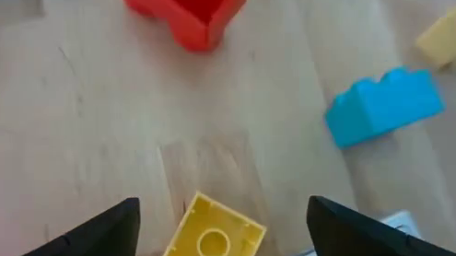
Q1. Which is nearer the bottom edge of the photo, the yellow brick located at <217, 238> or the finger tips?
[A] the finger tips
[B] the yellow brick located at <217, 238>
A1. B

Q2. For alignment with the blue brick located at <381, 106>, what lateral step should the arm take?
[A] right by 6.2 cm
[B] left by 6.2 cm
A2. A

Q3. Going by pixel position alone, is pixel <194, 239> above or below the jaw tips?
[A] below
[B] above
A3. A

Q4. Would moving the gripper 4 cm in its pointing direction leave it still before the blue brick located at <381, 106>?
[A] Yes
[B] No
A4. B

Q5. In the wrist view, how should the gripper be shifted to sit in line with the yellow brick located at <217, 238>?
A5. left by 0.3 cm, down by 1.6 cm

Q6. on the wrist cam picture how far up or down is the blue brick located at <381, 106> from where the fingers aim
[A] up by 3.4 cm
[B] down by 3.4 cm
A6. A

